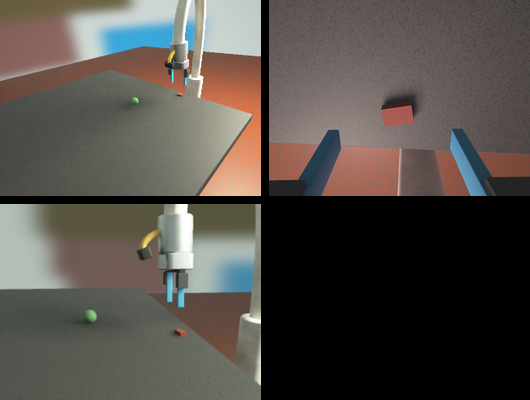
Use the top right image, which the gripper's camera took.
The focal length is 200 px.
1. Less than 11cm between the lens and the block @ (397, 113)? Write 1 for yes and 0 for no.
0
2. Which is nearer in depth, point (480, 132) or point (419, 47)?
Point (419, 47).
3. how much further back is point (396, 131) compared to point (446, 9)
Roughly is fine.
4cm.
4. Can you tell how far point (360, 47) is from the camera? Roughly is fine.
17cm.
